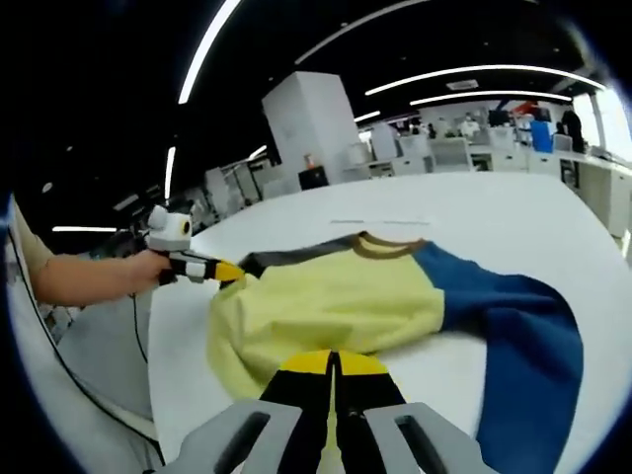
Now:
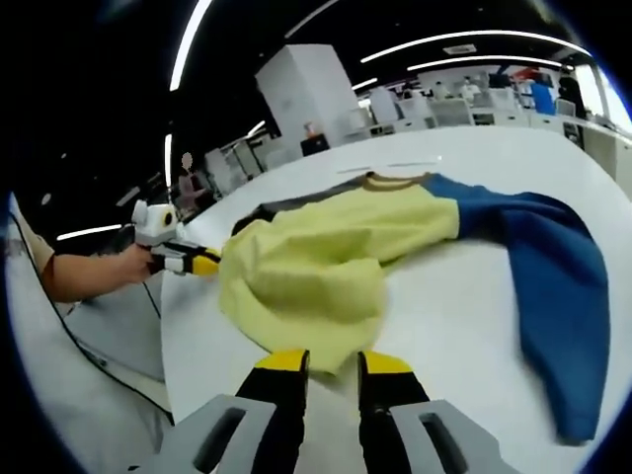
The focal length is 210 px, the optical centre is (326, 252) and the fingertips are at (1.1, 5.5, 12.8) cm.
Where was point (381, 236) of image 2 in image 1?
[364, 330]
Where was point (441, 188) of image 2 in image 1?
[432, 263]
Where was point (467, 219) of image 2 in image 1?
[452, 313]
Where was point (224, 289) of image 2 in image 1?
[211, 344]
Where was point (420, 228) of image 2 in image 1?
[403, 322]
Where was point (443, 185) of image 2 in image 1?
[435, 258]
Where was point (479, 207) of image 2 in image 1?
[465, 302]
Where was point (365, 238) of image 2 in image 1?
[348, 333]
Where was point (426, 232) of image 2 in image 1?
[408, 327]
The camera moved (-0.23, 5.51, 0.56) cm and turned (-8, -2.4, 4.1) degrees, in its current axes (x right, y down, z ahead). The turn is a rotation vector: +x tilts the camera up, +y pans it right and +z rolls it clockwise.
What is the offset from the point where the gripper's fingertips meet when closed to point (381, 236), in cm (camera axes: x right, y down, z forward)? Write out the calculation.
In image 1: (364, 330)
Lens distortion: too large to triangulate
Depth ≈ 18.4 cm
Right of the camera ≈ 5.0 cm
Down from the camera ≈ -1.5 cm
Offset = (right, down, depth) - fingertips = (5.0, -1.5, 18.4) - (1.1, 5.5, 12.8) = (3.9, -7.0, 5.6) cm
Would closing now pinch that exact spot? no
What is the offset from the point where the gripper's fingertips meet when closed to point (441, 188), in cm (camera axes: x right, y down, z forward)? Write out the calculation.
In image 1: (432, 263)
Lens distortion: too large to triangulate
Depth ≈ 24.6 cm
Right of the camera ≈ 15.8 cm
Down from the camera ≈ -8.8 cm
Offset = (right, down, depth) - fingertips = (15.8, -8.8, 24.6) - (1.1, 5.5, 12.8) = (14.7, -14.3, 11.8) cm
Would closing now pinch that exact spot? no
